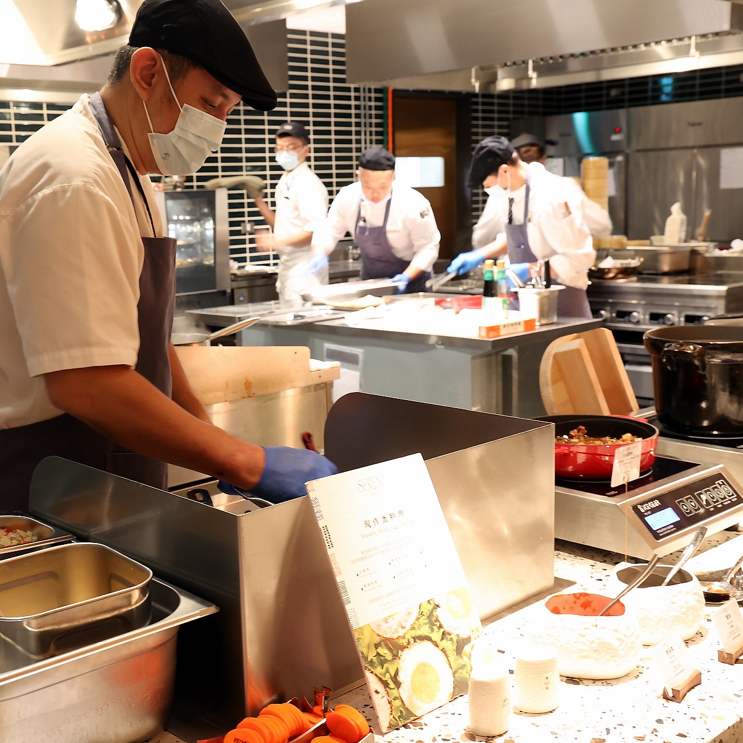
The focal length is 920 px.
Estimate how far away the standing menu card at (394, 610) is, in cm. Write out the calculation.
Opposite edges: (366, 466), (440, 706)
Actual size ≈ 29.7 cm
Size in the image = √((440 − 366)² + (706 − 466)²) = 251 px
Depth = focal length × actual size / size in the image = 920 × 29.7 / 251 = 108.9 cm
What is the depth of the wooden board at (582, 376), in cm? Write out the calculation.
Opposite edges: (539, 382), (630, 382)
Actual size ≈ 22.7 cm
Size in the image = 630 − 539 = 91 px
Depth = focal length × actual size / size in the image = 920 × 22.7 / 91 = 229.5 cm
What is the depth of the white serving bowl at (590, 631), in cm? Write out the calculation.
Opposite edges: (527, 633), (639, 633)
Actual size ≈ 13.9 cm
Size in the image = 639 − 527 = 112 px
Depth = focal length × actual size / size in the image = 920 × 13.9 / 112 = 114.2 cm
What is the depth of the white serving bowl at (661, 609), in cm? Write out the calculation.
Opposite edges: (608, 592), (702, 592)
Actual size ≈ 12.6 cm
Size in the image = 702 − 608 = 94 px
Depth = focal length × actual size / size in the image = 920 × 12.6 / 94 = 123.3 cm
